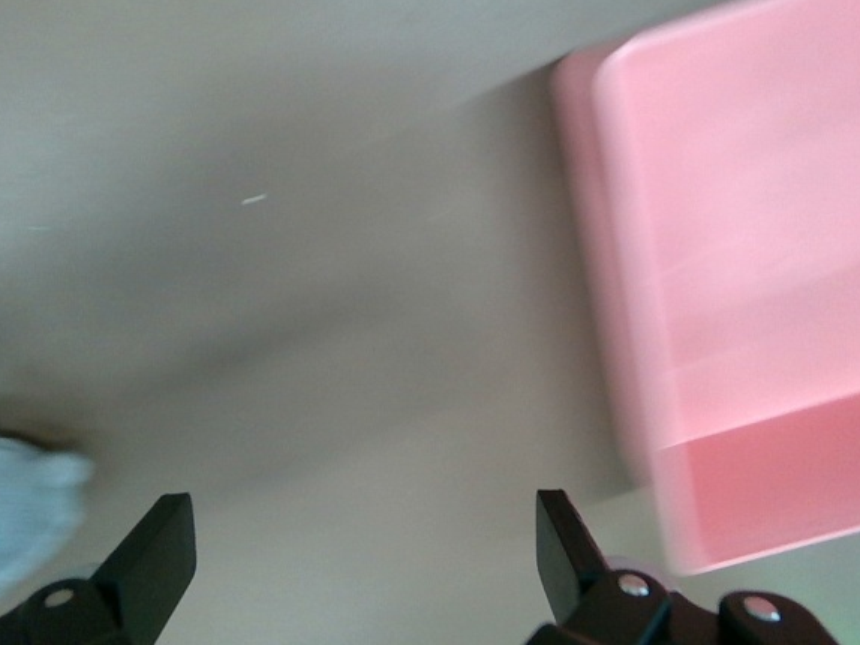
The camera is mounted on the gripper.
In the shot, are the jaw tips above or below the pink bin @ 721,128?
below

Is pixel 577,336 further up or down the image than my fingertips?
up

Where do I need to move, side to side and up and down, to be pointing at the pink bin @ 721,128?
right 205 mm / up 133 mm

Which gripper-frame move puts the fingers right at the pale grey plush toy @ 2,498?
left 282 mm / down 125 mm / forward 248 mm

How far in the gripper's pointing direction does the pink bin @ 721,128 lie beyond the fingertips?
198 mm

